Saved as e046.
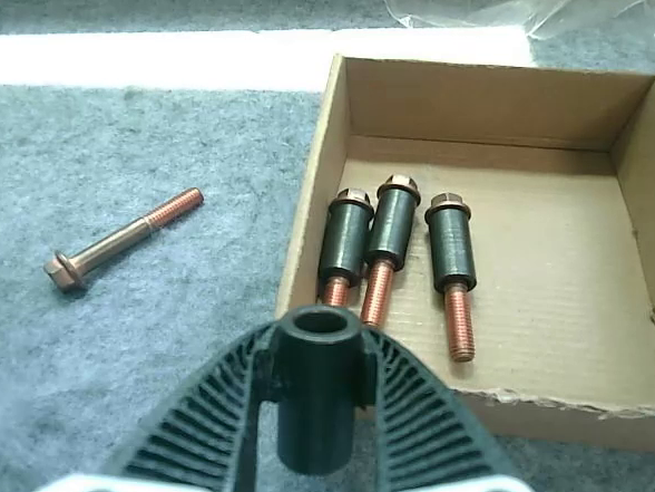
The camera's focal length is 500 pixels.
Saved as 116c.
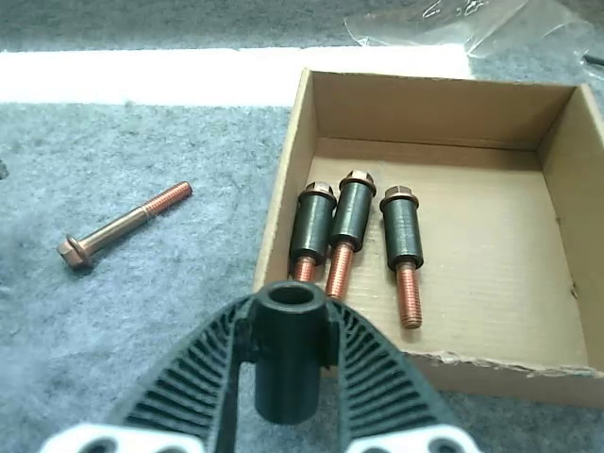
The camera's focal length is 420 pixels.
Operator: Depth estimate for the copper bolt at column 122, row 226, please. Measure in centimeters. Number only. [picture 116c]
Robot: 22.8
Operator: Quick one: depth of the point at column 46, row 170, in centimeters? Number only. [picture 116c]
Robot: 26.3
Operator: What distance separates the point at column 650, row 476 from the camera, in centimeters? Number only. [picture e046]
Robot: 17.2
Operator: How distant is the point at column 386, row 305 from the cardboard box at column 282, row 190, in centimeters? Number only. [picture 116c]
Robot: 7.6
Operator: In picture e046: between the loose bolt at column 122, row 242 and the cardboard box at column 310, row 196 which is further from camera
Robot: loose bolt
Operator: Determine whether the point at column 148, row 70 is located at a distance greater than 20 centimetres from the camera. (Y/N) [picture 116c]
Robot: Y.
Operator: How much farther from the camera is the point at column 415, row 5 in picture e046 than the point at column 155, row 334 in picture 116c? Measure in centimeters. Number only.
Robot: 14.4
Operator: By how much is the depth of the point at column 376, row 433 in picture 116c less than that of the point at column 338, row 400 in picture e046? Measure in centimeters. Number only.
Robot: 3.9
